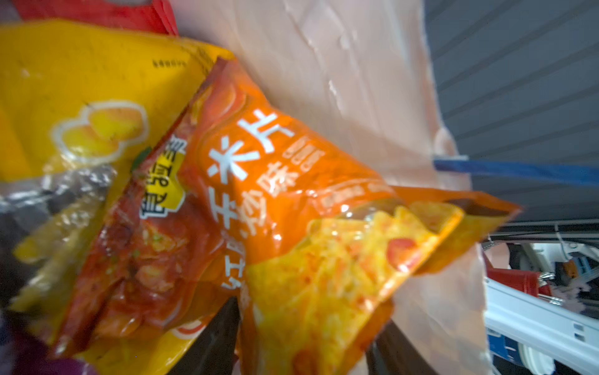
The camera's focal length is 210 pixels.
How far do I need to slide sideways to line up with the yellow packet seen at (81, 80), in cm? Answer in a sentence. With respect to the gripper tips, the lateral displacement of the yellow packet seen at (81, 80) is 8.9 centimetres to the left.
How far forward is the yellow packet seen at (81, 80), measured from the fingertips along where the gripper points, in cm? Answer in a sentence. For the fingertips to be even with the yellow packet seen at (81, 80), the arm must advance 3.5 centimetres.
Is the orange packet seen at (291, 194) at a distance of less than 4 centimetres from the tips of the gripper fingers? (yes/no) no
